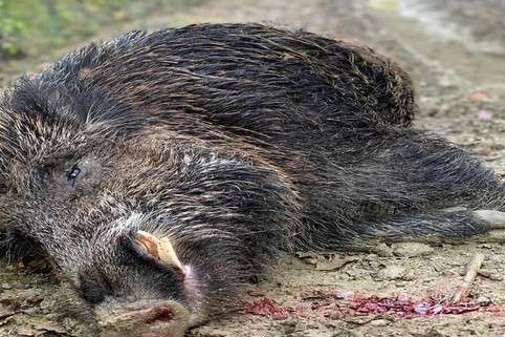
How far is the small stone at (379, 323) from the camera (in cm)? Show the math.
Endpoints: (369, 323), (390, 323)
Real size ≈ 8.4 cm
Apparent size = 390 − 369 = 21 px
Focal length ≈ 700 px
Distance from the camera = focal length × real size / apparent size = 700 × 8.4 / 21 = 280.0 cm
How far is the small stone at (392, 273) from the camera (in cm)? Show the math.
Endpoints: (377, 276), (412, 274)
Real size ≈ 16.5 cm
Apparent size = √((412 − 377)² + (276 − 274)²) = 35 px
Distance from the camera = focal length × real size / apparent size = 700 × 16.5 / 35 = 330.0 cm
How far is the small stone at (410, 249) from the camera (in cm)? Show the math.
Endpoints: (392, 249), (433, 249)
Real size ≈ 20.5 cm
Apparent size = 433 − 392 = 41 px
Distance from the camera = focal length × real size / apparent size = 700 × 20.5 / 41 = 350.0 cm
